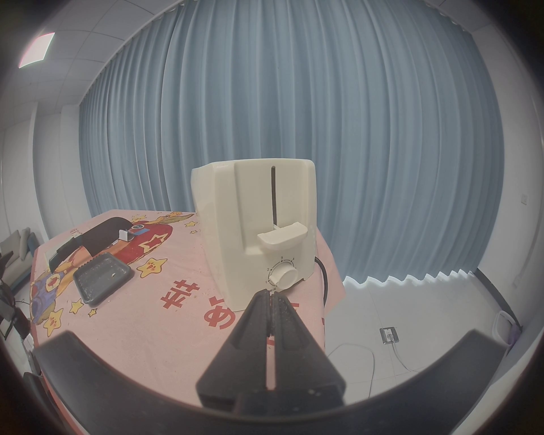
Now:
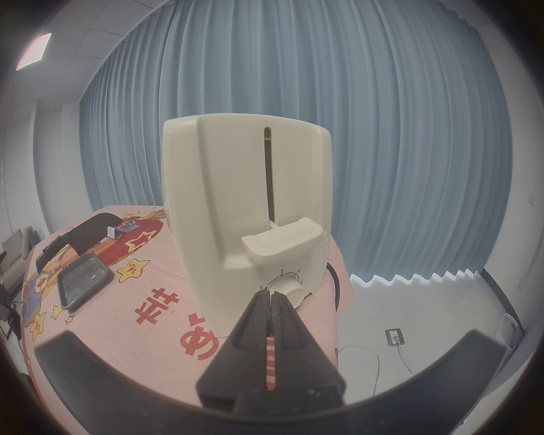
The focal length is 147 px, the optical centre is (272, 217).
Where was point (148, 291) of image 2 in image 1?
[170, 283]
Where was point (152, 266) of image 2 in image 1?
[171, 263]
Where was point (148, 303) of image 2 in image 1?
[172, 292]
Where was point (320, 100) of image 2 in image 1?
[315, 112]
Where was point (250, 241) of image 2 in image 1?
[262, 236]
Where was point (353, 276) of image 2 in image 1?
[347, 278]
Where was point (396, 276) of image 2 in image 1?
[389, 277]
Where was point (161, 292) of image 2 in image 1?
[182, 283]
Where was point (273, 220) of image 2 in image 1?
[275, 224]
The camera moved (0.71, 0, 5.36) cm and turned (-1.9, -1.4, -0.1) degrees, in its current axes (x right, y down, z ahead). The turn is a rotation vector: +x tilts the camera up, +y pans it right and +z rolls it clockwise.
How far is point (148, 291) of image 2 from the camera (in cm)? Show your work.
Match in image 1: (170, 283)
Lens distortion: too large to triangulate
Depth by eye ≈ 14.2 cm
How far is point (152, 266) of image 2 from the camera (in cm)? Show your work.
Match in image 1: (171, 263)
Lens distortion: too large to triangulate
Depth by eye ≈ 18.4 cm
